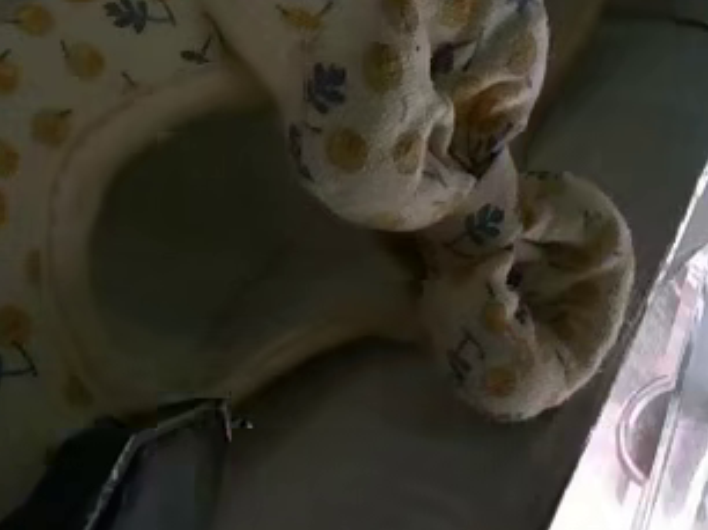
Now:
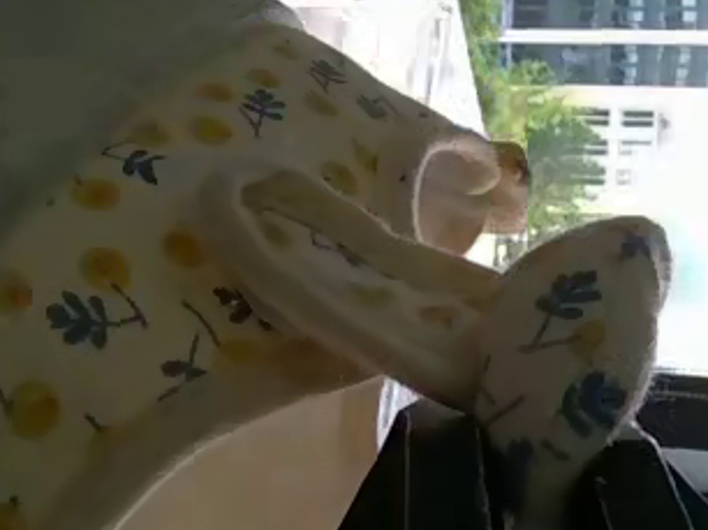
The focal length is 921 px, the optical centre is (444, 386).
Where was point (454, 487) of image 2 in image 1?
on the gripper
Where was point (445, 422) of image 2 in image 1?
on the gripper
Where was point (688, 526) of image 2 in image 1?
on the gripper
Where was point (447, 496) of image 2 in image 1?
on the gripper
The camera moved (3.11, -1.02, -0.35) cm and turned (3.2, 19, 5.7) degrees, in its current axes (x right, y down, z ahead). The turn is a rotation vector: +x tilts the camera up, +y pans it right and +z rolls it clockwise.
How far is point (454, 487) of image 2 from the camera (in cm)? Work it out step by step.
In image 1: it moves with the camera, so can't triangulate
Estimated depth ~ 7.8 cm
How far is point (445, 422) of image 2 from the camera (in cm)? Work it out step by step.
In image 1: it moves with the camera, so can't triangulate
Estimated depth ~ 8.9 cm
